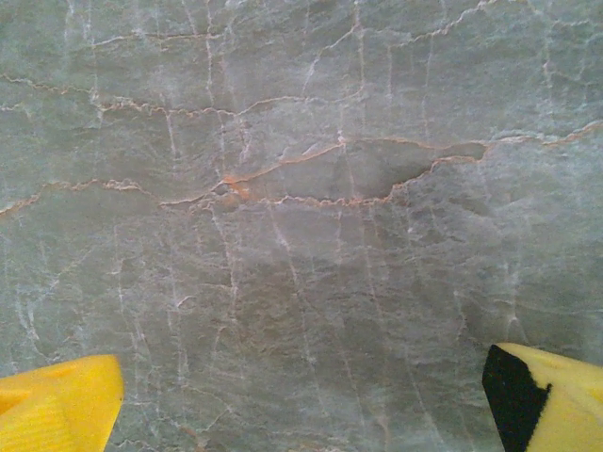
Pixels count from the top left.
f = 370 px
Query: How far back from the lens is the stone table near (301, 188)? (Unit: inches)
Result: Approximately 4.3 inches.
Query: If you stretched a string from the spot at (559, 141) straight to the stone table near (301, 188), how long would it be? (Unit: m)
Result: 0.066 meters or so.
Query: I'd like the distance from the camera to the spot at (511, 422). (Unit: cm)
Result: The spot at (511, 422) sits about 8.2 centimeters away.
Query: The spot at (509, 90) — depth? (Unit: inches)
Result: The camera is 3.6 inches from the spot at (509, 90).
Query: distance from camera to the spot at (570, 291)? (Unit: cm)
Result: I'd estimate 9.1 centimeters.
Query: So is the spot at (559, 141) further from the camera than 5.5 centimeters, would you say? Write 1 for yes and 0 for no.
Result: 1
